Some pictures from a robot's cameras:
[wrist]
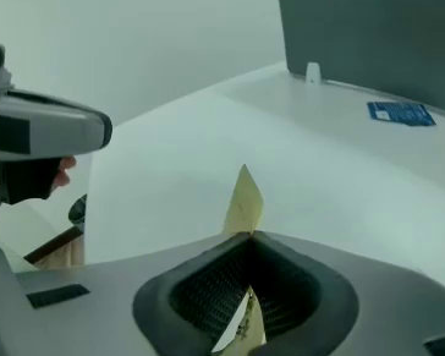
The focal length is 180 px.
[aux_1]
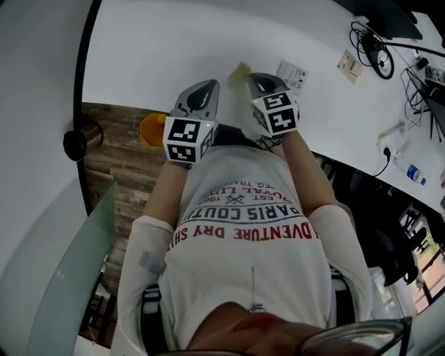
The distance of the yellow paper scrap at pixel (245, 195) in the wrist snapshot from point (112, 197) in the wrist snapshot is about 254 millimetres.
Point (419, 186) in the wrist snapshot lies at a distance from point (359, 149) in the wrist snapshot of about 95 millimetres.
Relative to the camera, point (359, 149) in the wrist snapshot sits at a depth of 216 millimetres.
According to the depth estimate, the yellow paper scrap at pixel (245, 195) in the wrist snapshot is 129 millimetres from the camera.
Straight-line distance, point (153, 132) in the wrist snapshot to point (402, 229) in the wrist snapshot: 476 millimetres.
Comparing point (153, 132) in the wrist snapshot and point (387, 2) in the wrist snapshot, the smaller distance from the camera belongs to point (387, 2) in the wrist snapshot.
